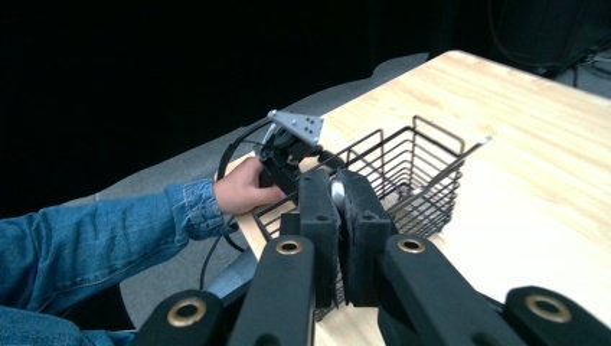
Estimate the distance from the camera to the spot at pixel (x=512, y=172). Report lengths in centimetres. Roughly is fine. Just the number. 44
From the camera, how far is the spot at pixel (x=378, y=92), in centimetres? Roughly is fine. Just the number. 64
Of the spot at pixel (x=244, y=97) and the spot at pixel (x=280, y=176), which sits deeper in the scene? spot at pixel (x=244, y=97)
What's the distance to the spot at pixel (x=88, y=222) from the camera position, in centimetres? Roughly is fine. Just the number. 40
